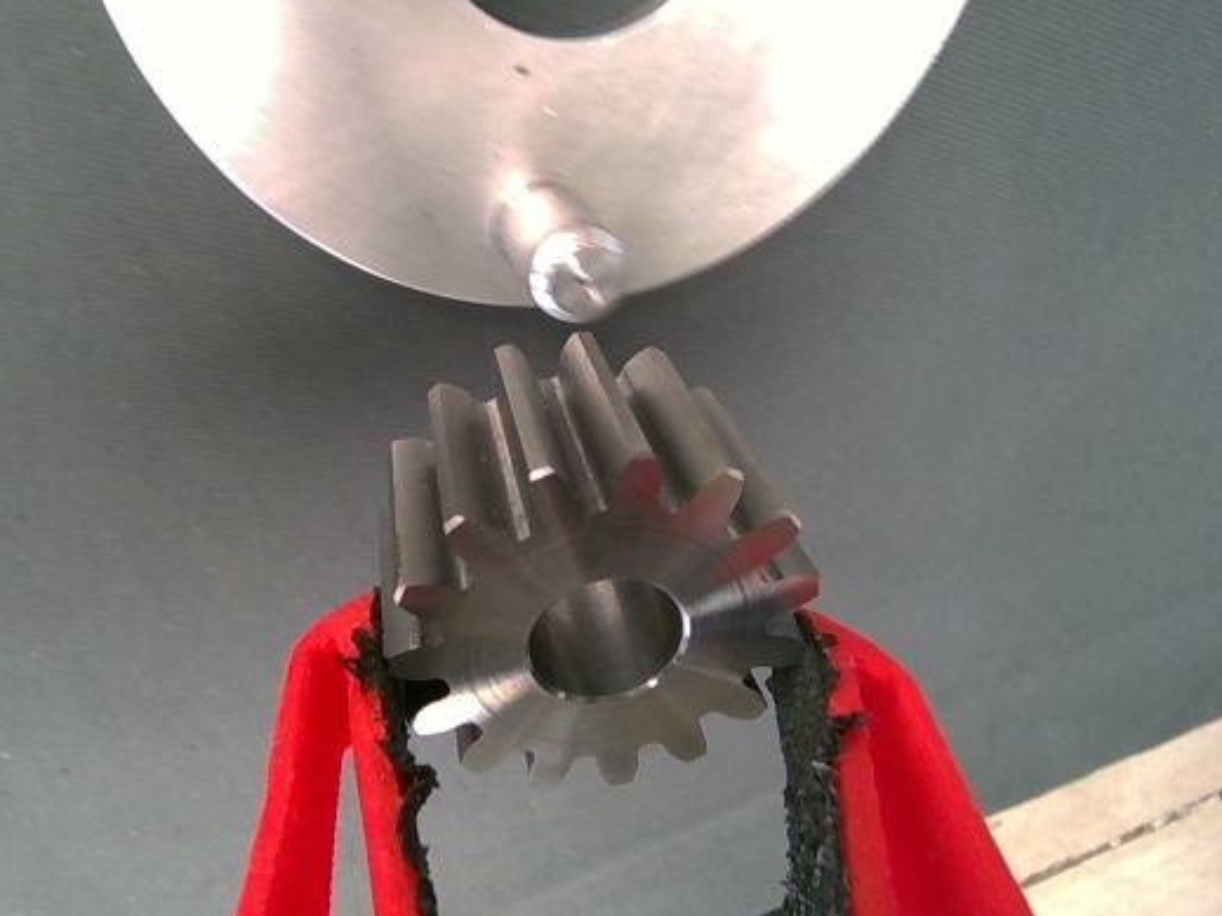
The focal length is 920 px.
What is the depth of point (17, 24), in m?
0.126
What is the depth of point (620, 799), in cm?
23.9
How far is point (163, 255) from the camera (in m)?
0.145
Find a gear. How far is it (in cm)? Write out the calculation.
Location: (594, 563)
Edge pixels: (388, 552), (812, 566)
Size in the image = √((812 − 388)² + (566 − 552)²) = 424 px
True size ≈ 4.1 cm
Depth = focal length × true size ÷ size in the image = 920 × 4.1 ÷ 424 = 8.9 cm
